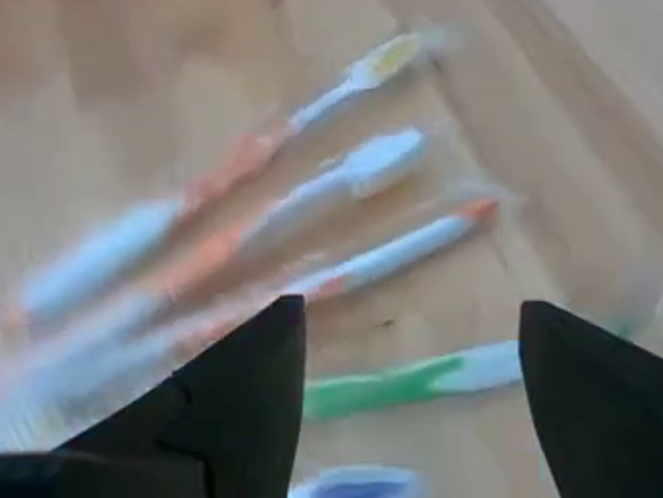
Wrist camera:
* **the green-handled brush at (x=410, y=382) distance from viewpoint:** 199 millimetres
* **depth at the spot at pixel (x=52, y=434):** 193 millimetres
* **distance from the green-handled brush at (x=410, y=382) to the spot at pixel (x=429, y=491):** 31 millimetres
* **distance camera to the spot at pixel (x=429, y=491):** 186 millimetres
* **nearer the camera, the spot at pixel (x=248, y=0) or the spot at pixel (x=278, y=459):** the spot at pixel (x=278, y=459)
* **the spot at pixel (x=52, y=434) / the spot at pixel (x=278, y=459) distance:** 132 millimetres
